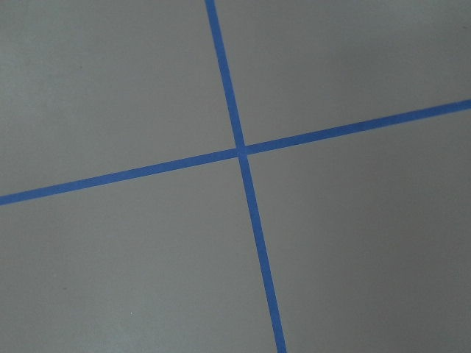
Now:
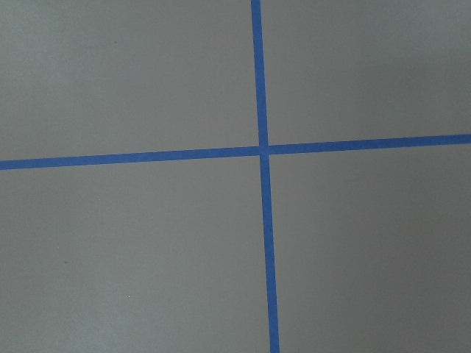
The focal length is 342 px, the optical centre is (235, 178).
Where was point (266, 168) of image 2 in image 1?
[246, 169]
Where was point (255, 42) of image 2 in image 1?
[217, 47]
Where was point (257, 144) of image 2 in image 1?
[234, 146]
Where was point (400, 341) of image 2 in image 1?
[402, 318]
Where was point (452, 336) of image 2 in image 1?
[451, 305]
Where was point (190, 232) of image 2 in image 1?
[182, 241]
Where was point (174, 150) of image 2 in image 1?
[153, 164]
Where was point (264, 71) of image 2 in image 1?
[230, 74]
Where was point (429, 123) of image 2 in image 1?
[398, 101]
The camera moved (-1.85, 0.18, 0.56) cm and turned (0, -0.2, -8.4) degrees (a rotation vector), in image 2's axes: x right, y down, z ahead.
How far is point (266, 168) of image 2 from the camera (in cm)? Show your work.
In image 1: (246, 169)
Lens distortion: small
With the camera's turn undone = (246, 169) rotated by (0, 0.2, 8.4) degrees = (248, 171)
Shift in x = 248 - 266 = -18 px
Pixels from centre = 248 - 235 = 13 px
Depth = (focal length * move right - pixels from centre * move ahead) / shift = (342 * (-1.85) - 13 * 0.56) / (-18) = (-632.7 - 7.28) / (-18) = -639.98 / (-18) = 35.6 cm
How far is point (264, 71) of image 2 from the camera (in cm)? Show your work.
In image 1: (230, 74)
Lens distortion: small
With the camera's turn undone = (230, 74) rotated by (0, 0.2, 8.4) degrees = (246, 74)
Shift in x = 246 - 264 = -18 px
Pixels from centre = 246 - 235 = 11 px
Depth = (focal length * move right - pixels from centre * move ahead) / shift = (342 * (-1.85) - 11 * 0.56) / (-18) = (-632.7 - 6.16) / (-18) = -638.86 / (-18) = 35.5 cm
